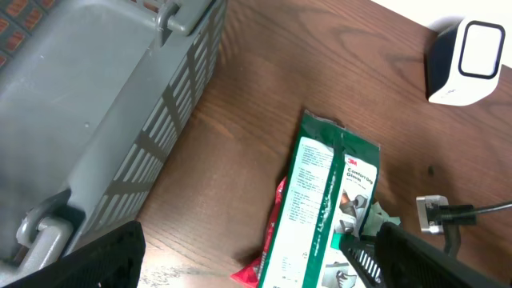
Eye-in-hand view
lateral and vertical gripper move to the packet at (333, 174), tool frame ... Right 10.5 centimetres, down 12.4 centimetres
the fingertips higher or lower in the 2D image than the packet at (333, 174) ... Lower
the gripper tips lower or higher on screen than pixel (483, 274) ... Higher
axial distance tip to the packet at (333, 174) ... 23.5 centimetres
